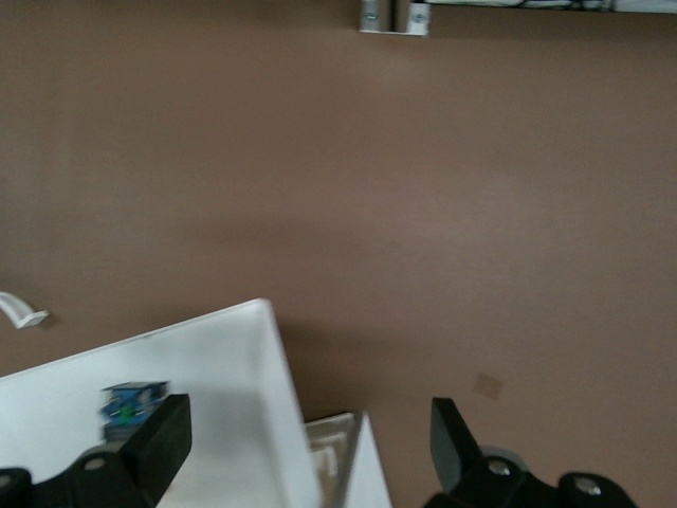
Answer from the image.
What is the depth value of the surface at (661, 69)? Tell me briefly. About 0.471 m.
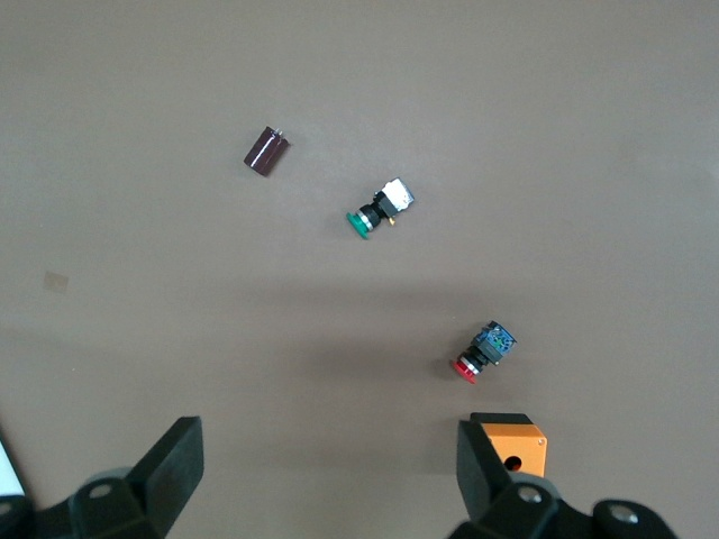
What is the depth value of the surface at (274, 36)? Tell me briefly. About 0.510 m.
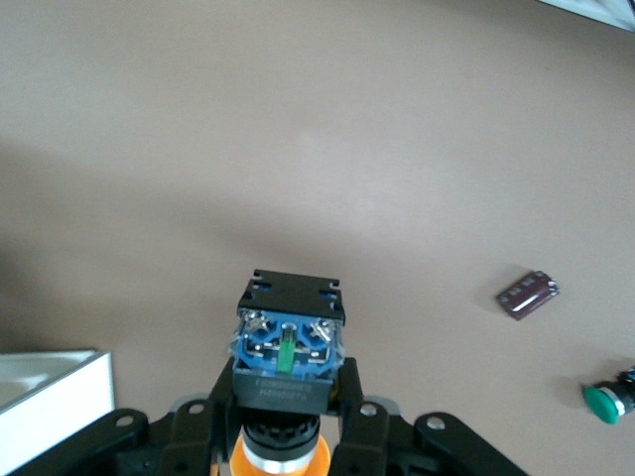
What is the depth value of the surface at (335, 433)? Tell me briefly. About 0.434 m.
